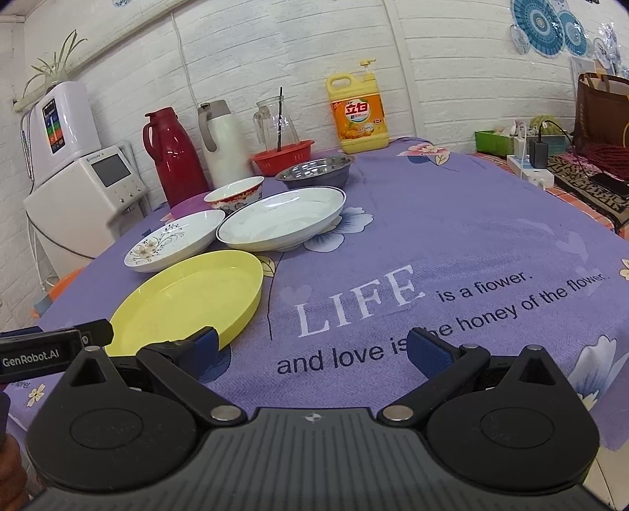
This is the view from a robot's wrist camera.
(1) How far is pixel <383, 123> away from pixel <164, 301>, in mm?
Solution: 705 millimeters.
(2) Please tell me the depth of pixel <357, 94> as seen from the camera. In mm, please.
Solution: 702 millimeters.
(3) Depth to pixel <508, 164>, please. In mm, please.
Solution: 641 millimeters.
(4) Please report the distance between the lens and pixel <498, 371>. In mm, please.
Solution: 74 millimeters.
(5) When you look at this photo, can you tell me which of the two, pixel <420, 320> or pixel <383, 123>, is positioned farther away from the camera that took it?
Solution: Pixel <383, 123>.
(6) Distance of pixel <494, 245> from the lens, in mm?
Solution: 236 millimeters.
(7) I'd like the distance from the camera to pixel <164, 301>. In mm, please.
Solution: 296 millimeters.
(8) dist pixel <498, 371> to pixel <508, 164>, in mm?
Solution: 788 millimeters.
